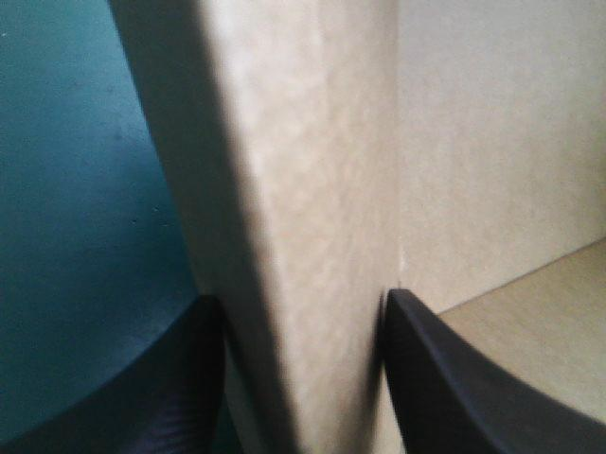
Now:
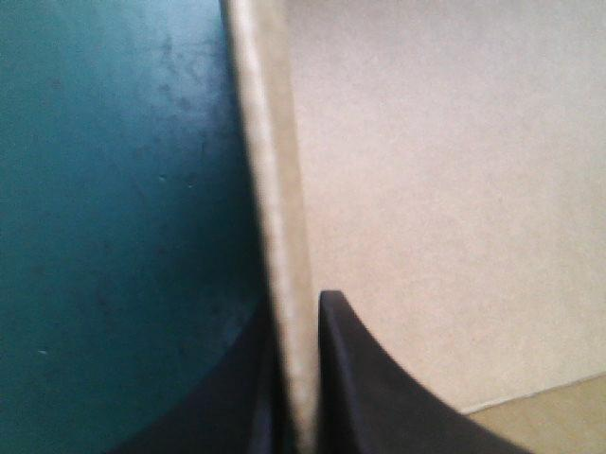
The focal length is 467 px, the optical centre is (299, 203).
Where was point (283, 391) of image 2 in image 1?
on the gripper
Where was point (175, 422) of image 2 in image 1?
on the gripper
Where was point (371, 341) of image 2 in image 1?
on the gripper
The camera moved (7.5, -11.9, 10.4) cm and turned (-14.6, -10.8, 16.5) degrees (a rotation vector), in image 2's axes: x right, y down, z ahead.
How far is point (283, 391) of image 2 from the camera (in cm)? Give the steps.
Match in image 1: it moves with the camera, so can't triangulate
Depth by eye ≈ 8.7 cm
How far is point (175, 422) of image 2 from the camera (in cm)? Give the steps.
Match in image 1: it moves with the camera, so can't triangulate
Depth by eye ≈ 6.6 cm
